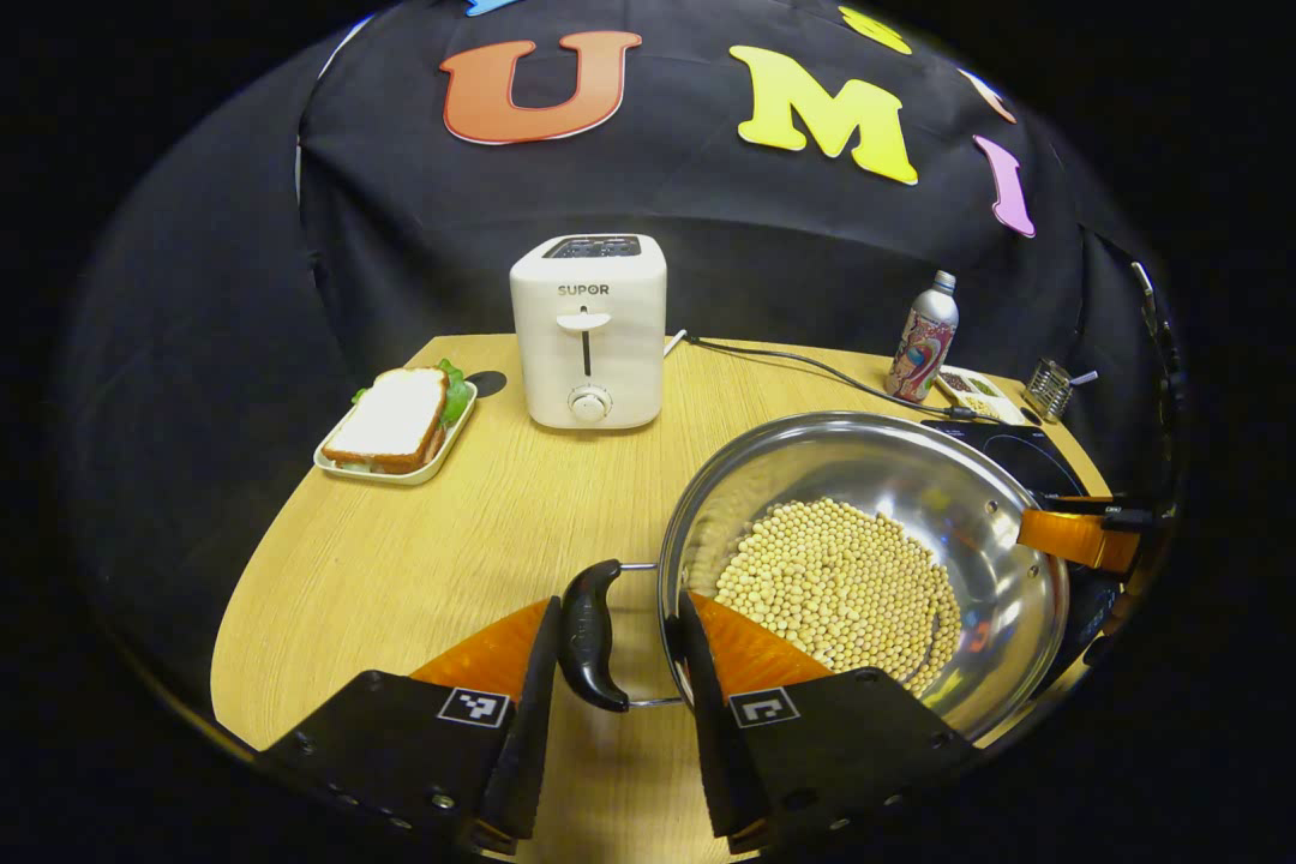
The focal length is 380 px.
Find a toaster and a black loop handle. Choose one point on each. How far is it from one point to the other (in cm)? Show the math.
Toaster: at (588, 280), depth ~ 22.9 cm
Black loop handle: at (588, 619), depth ~ 12.5 cm
Difference across the image ~ 19.3 cm
Depth difference = 22.9 - 12.5 = 10.4 cm
Distance = sqrt(difference across the image**2 + depth difference**2) = sqrt(19.3**2 + 10.4**2) = 21.9 cm
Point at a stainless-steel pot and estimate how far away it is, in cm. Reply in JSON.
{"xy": [870, 460], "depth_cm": 22.3}
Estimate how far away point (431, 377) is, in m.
0.31
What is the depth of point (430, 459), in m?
0.27
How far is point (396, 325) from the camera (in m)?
0.49
